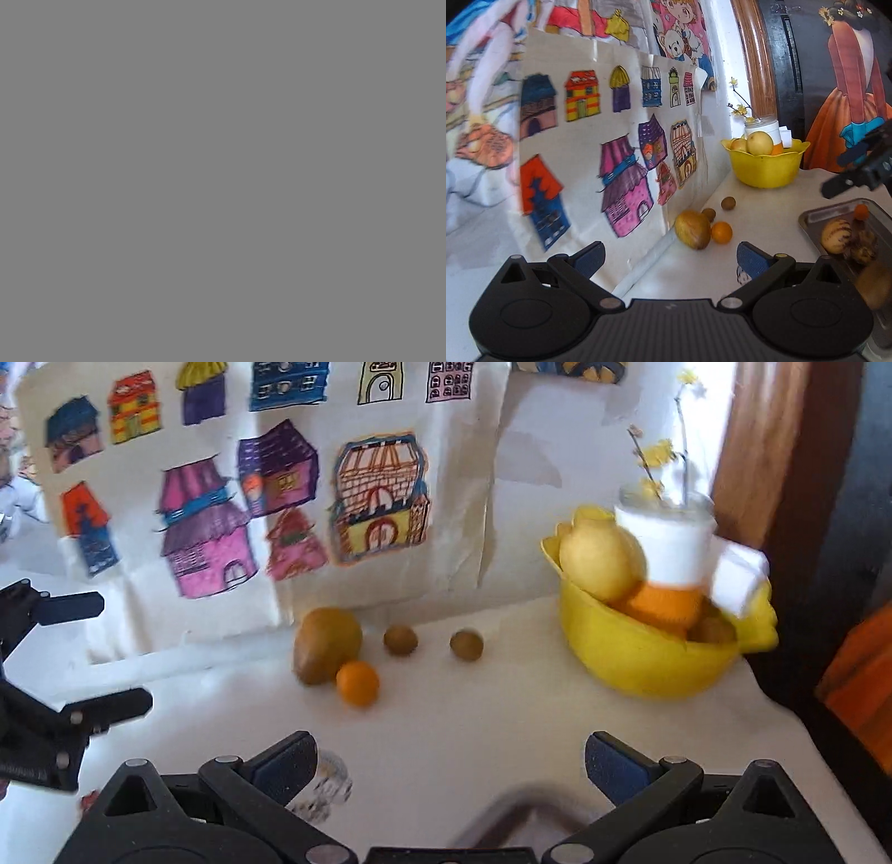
What is the depth value of the yellow bowl at (767,167)? Round it. Reply in plain English. About 39 cm from the camera.
Tell me the distance from the camera to the metal tray at (808,220). Round it. Reply in plain English. About 31 cm.
How much farther from the viewer is the brownish-yellow fruit at (692,233) than the spot at pixel (606,112)? Round it. Reply in plain English. The brownish-yellow fruit at (692,233) sits 10 cm further back.
Please give distance of the metal tray at (808,220) from the brownish-yellow fruit at (692,233). Round it. Reply in plain English. It's about 21 cm.
Is the spot at pixel (597,118) more than 40 cm from where the picture was taken? no
Which one's further back, the spot at pixel (576,339) or the spot at pixel (819,61)? Reply in plain English. It would be the spot at pixel (819,61).
I want to know how far the spot at pixel (596,39) is from the camera. Round it. Reply in plain English. I'd estimate 16 cm.
If I'm looking through this camera, how far away is the spot at pixel (729,56)? Round it. Reply in plain English. Estimated at 48 cm.
